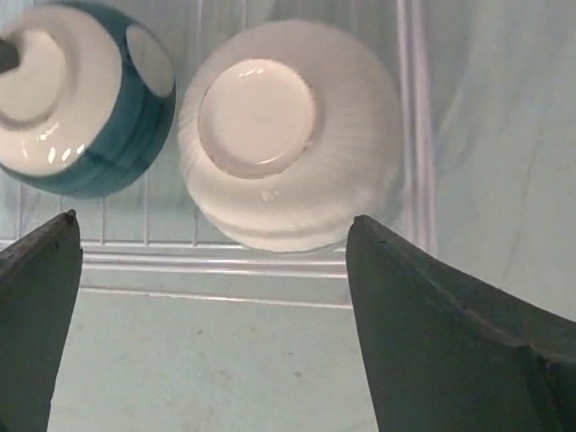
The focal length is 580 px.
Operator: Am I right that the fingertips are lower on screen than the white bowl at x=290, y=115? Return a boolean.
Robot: true
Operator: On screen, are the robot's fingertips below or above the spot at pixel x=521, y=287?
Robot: above
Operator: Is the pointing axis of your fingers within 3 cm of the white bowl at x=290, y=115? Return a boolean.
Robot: false
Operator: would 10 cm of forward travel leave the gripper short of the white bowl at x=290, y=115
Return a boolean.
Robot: false
